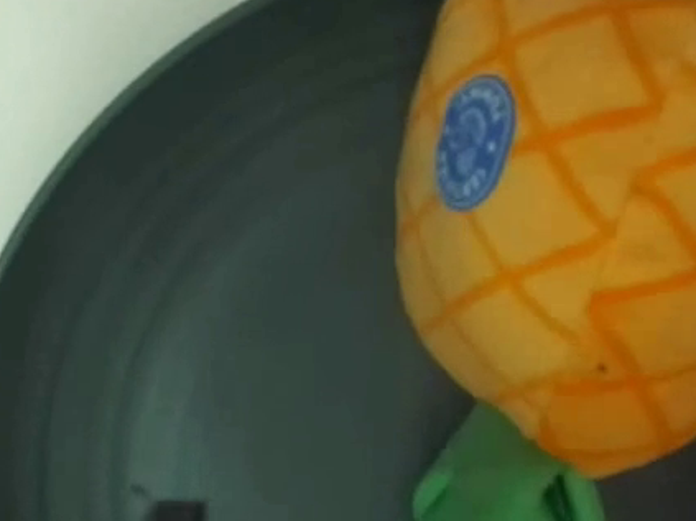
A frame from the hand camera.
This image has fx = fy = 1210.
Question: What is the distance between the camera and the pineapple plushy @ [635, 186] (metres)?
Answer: 0.194 m

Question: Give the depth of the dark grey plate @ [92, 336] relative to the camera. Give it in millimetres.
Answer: 265 mm

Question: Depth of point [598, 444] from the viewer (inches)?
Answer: 8.3 in

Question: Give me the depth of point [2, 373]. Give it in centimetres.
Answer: 25.3 cm

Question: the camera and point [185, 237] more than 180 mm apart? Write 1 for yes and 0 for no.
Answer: 1

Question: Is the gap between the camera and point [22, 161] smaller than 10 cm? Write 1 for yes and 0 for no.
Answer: 0

